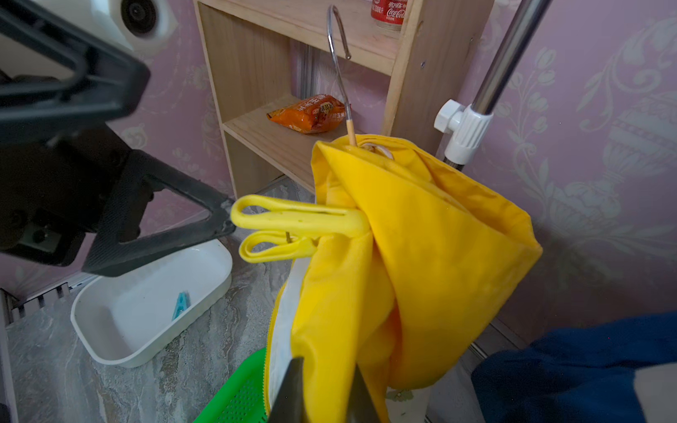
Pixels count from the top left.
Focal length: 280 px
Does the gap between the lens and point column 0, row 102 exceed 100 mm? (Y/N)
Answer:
N
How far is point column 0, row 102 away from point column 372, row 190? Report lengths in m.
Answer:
About 0.109 m, straight-line.
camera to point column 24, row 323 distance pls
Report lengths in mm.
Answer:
Estimated at 457 mm.
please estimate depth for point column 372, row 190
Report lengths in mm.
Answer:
Maybe 117 mm.
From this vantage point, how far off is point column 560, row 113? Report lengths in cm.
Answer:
It's about 40.4 cm away.
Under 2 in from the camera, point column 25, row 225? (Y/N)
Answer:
N
